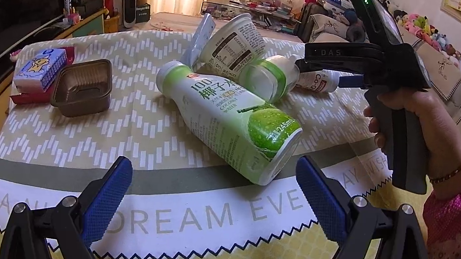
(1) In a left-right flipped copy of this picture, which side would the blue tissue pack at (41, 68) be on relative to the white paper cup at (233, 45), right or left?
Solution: Right
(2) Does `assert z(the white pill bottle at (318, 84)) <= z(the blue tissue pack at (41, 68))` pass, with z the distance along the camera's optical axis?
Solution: No
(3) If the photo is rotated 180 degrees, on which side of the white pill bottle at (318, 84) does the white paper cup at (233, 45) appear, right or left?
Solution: Right
